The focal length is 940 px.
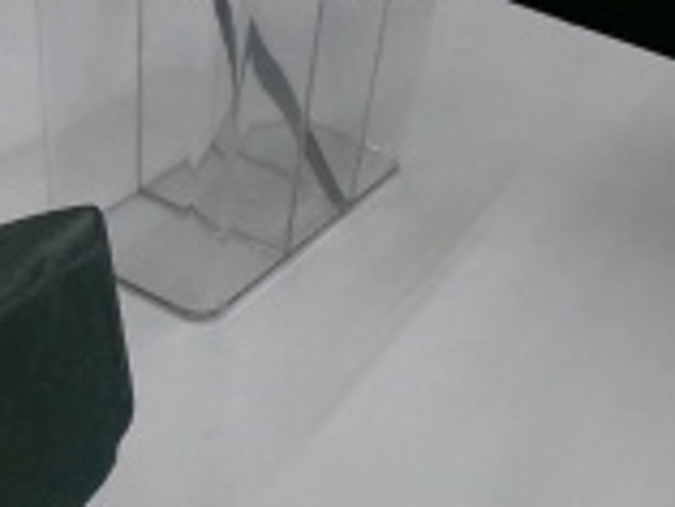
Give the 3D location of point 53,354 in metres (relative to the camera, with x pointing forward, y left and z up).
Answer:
(0.075, 0.021, -0.008)

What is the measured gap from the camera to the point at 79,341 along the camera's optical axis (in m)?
0.079

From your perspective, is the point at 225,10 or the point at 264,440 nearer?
the point at 225,10

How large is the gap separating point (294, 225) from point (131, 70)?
2.98 inches

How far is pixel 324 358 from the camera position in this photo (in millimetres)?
279

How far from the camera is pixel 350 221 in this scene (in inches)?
13.40

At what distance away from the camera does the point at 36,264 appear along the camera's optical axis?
7.5cm

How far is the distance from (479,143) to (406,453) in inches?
7.38

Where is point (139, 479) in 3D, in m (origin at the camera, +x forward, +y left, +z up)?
(0.235, 0.046, -0.055)

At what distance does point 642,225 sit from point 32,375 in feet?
1.081

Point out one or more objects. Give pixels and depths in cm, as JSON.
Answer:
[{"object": "holder", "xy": [217, 92], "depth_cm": 24.5}]

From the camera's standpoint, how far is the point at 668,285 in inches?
13.18

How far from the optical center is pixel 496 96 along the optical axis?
0.446 meters

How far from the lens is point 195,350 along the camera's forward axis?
0.902ft

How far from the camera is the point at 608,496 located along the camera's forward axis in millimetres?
246

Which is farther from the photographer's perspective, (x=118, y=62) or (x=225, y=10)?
(x=118, y=62)

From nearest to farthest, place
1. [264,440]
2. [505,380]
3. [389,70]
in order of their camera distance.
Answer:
[264,440] < [505,380] < [389,70]

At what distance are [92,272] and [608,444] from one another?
0.699 ft
